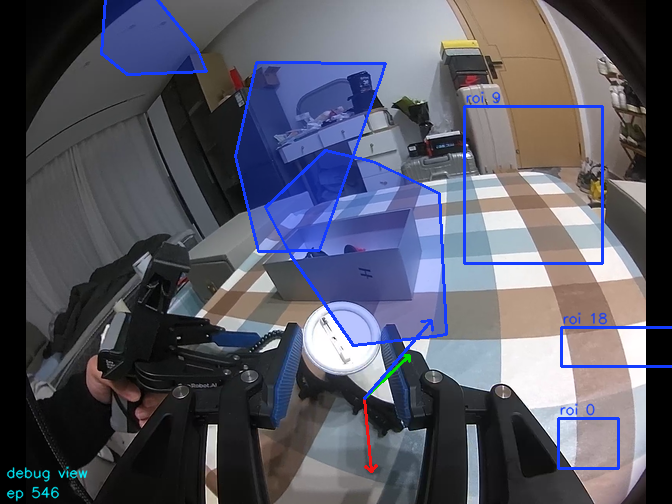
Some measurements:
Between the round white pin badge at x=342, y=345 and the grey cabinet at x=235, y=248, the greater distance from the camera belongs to the grey cabinet.
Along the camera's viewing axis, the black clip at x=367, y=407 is 16.0 centimeters out.
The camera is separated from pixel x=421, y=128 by 159.1 centimeters.
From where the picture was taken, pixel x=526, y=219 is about 27.4 centimeters away.
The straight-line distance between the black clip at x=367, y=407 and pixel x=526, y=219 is 33.3 centimeters.
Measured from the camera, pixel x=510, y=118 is 132.3 centimeters away.
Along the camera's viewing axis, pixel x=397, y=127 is 160.9 centimeters out.
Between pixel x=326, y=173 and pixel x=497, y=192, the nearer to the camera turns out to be pixel x=497, y=192.
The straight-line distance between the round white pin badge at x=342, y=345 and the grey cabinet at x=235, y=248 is 46.7 centimeters.
